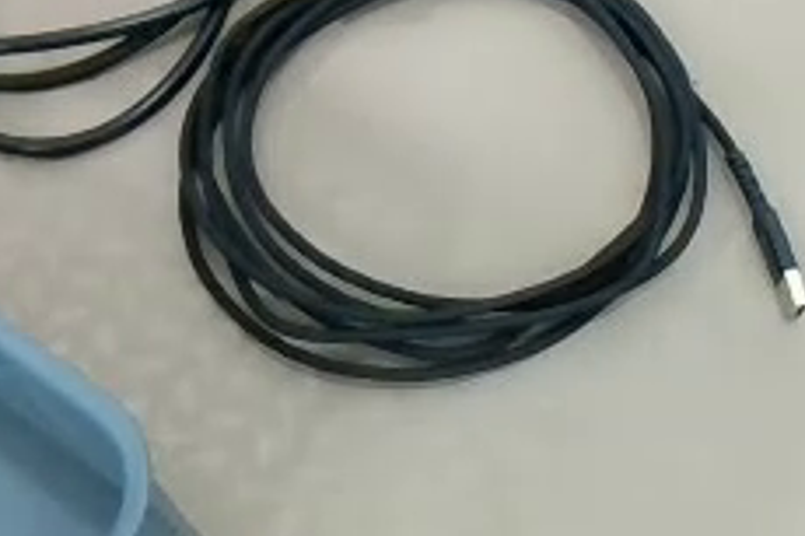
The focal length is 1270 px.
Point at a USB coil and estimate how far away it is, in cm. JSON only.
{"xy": [446, 162], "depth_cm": 41.2}
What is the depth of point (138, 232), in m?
0.411
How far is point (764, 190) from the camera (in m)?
0.405
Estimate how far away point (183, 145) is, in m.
0.407
